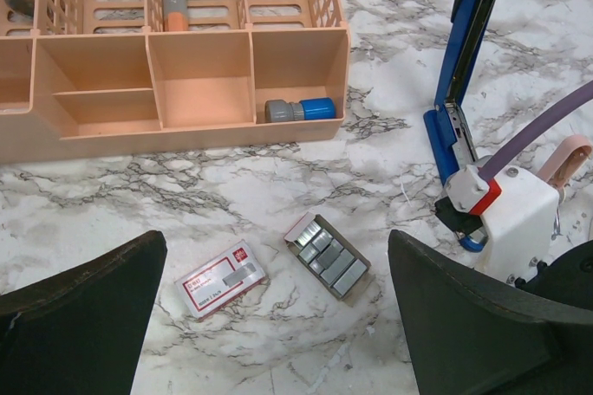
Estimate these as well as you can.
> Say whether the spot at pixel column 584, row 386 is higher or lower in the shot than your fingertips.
Lower.
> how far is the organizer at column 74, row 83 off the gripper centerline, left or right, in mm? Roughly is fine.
185 mm left.
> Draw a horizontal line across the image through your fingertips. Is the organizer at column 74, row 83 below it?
No.
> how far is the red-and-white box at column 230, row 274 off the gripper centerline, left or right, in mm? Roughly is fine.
46 mm left.
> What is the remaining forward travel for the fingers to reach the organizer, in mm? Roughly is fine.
~206 mm.
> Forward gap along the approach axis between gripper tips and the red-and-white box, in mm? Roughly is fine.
~69 mm.
